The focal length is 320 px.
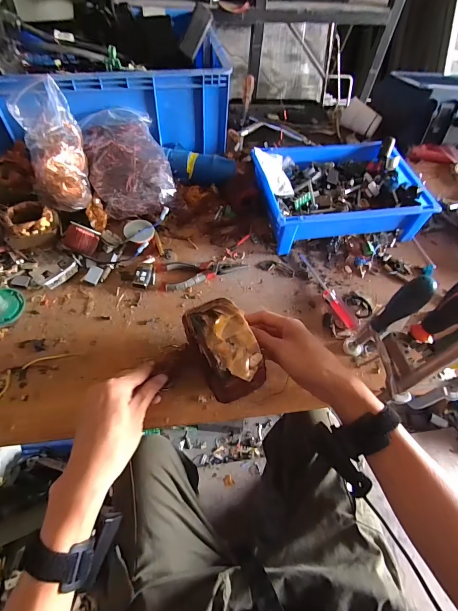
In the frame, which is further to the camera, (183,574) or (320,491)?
(320,491)

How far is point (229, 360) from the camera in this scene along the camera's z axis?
370 mm

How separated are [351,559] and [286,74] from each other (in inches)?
53.73

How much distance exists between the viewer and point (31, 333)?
50.3cm

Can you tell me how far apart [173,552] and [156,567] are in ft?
0.097

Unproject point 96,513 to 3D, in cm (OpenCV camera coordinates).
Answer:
(-12.7, 20.0, 31.1)

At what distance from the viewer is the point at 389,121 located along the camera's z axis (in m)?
0.831

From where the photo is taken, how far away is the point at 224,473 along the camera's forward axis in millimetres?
1040

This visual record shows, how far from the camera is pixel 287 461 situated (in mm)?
662

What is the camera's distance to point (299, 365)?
37.9 cm

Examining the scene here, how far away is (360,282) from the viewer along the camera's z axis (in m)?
0.594

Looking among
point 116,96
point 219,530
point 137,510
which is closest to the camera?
point 137,510

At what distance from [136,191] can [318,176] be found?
0.356 m

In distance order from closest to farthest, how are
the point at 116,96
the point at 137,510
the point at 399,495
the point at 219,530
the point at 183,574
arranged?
the point at 399,495, the point at 183,574, the point at 137,510, the point at 116,96, the point at 219,530

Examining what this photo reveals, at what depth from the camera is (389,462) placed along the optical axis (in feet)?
1.130

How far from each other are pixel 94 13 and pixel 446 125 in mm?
759

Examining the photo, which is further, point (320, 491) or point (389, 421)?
point (320, 491)

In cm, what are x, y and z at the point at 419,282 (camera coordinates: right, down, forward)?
(21.7, -2.6, 37.0)

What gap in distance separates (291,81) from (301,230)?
0.892 meters

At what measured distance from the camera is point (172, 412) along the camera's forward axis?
456mm

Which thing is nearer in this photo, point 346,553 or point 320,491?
point 346,553

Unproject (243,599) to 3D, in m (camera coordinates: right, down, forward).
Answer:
(0.020, 0.407, 0.447)

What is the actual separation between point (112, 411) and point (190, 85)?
586 millimetres
